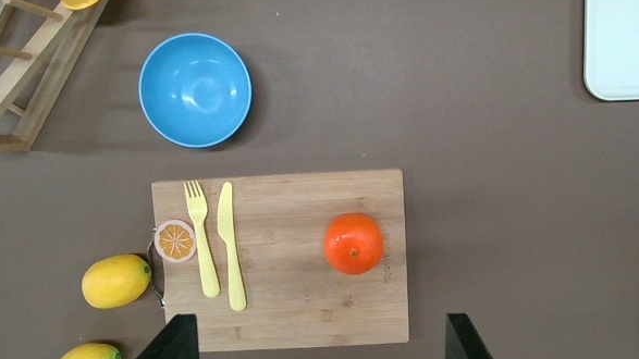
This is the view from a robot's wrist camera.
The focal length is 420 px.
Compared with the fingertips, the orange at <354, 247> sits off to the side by 1.5 centimeters right.
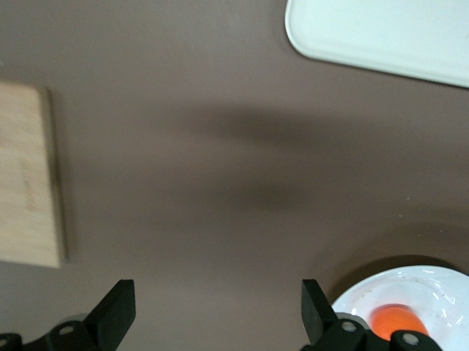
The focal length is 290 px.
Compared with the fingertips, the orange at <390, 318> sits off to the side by 22.0 centimeters right.
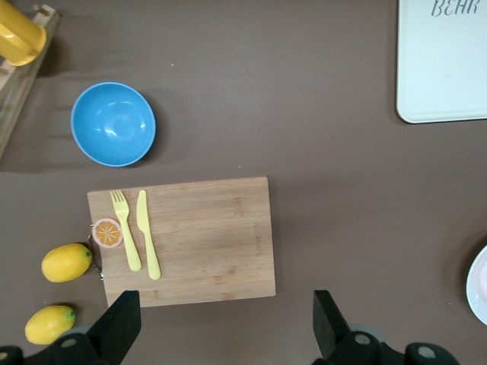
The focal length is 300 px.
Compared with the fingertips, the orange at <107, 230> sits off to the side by 24.5 centimeters left.
